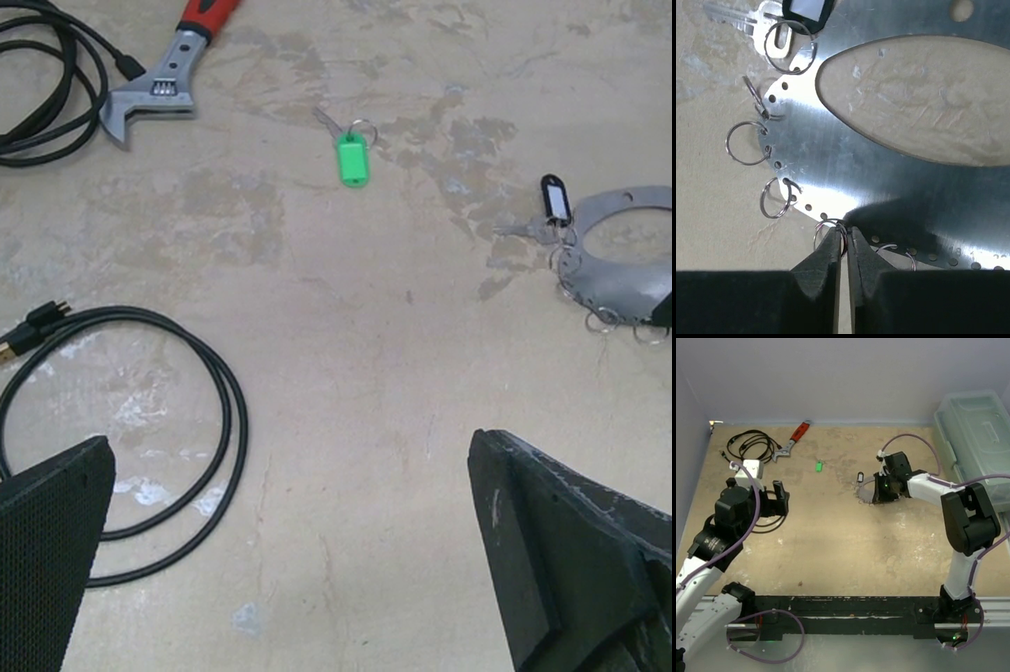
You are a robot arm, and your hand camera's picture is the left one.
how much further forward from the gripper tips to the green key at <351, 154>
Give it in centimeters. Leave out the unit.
33.5
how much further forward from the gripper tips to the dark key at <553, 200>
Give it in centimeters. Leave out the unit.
31.9
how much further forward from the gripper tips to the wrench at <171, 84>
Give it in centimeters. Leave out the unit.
37.0
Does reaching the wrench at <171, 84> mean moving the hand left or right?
left
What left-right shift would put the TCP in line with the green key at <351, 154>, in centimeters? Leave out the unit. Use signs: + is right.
2.4
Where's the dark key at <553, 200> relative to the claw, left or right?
right
